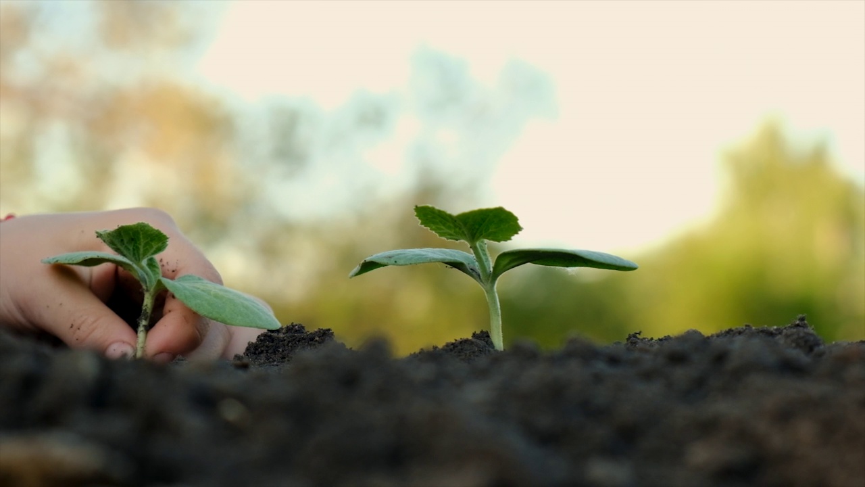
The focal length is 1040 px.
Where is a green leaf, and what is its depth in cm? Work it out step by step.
Location: (559, 259)
Edges: (496, 259), (636, 264)
Size in pixels = √((636 − 496)² + (264 − 259)²) = 140 px
Actual size ≈ 5.1 cm
Distance = focal length × actual size ÷ size in pixels = 1040 × 5.1 ÷ 140 = 37.9 cm
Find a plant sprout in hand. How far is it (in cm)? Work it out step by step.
Location: (154, 283)
Edges: (45, 258), (277, 327)
Size in pixels = √((277 − 45)² + (327 − 258)²) = 242 px
Actual size ≈ 8.8 cm
Distance = focal length × actual size ÷ size in pixels = 1040 × 8.8 ÷ 242 = 37.8 cm
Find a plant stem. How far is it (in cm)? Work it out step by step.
Location: (490, 292)
Edges: (479, 241), (501, 349)
Size in pixels = √((501 − 479)² + (349 − 241)²) = 110 px
Actual size ≈ 4.1 cm
Distance = focal length × actual size ÷ size in pixels = 1040 × 4.1 ÷ 110 = 38.8 cm
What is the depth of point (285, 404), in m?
0.256
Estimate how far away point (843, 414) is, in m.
0.261
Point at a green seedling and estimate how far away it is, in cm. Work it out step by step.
Location: (481, 255)
Edges: (367, 258), (634, 265)
Size in pixels = √((634 − 367)² + (265 − 258)²) = 267 px
Actual size ≈ 9.6 cm
Distance = focal length × actual size ÷ size in pixels = 1040 × 9.6 ÷ 267 = 37.4 cm
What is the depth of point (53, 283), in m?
0.435
